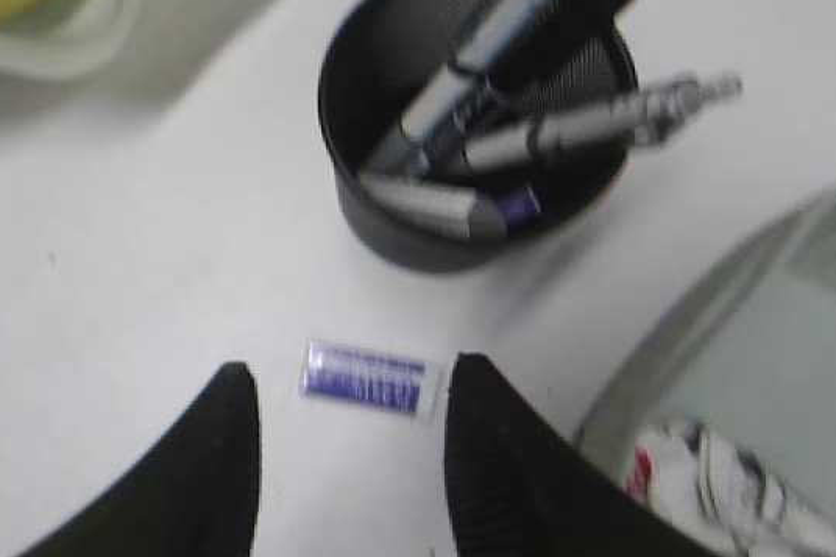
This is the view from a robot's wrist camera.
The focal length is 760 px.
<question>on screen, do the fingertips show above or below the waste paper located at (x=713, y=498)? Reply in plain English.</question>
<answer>In the picture, the fingertips are above the waste paper located at (x=713, y=498).</answer>
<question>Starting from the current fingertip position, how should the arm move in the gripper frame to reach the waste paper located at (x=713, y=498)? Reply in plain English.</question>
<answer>In the end effector's own frame, reaching the waste paper located at (x=713, y=498) takes a move of 11 cm right, 10 cm down and 9 cm forward.</answer>
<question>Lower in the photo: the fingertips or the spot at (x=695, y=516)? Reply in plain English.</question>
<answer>In the photo, the spot at (x=695, y=516) appears lower than the fingertips.</answer>
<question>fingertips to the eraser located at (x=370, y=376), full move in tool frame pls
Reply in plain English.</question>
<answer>The hand-frame displacement from the fingertips to the eraser located at (x=370, y=376) is 1 cm right, 8 cm down and 14 cm forward.</answer>
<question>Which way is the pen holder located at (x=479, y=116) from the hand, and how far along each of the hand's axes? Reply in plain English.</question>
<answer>The hand-frame displacement from the fingertips to the pen holder located at (x=479, y=116) is 4 cm right, 2 cm up and 12 cm forward.</answer>
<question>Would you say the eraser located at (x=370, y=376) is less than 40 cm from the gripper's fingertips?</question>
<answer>Yes.</answer>
